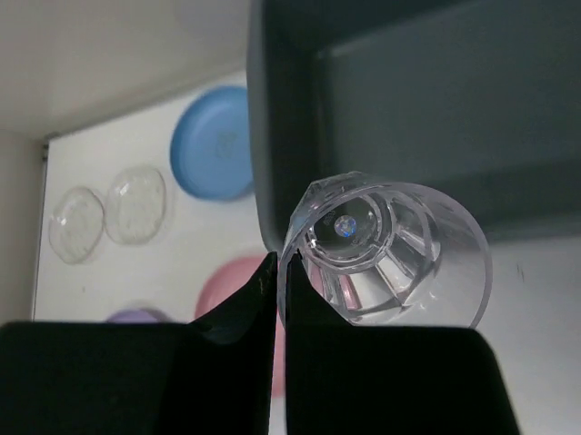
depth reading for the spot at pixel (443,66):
468 millimetres
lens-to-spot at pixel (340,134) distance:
513 millimetres
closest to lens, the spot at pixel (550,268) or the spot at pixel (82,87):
the spot at pixel (550,268)
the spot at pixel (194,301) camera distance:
575 millimetres
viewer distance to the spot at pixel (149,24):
512 millimetres
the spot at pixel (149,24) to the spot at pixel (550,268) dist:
611 millimetres
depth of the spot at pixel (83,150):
748 millimetres
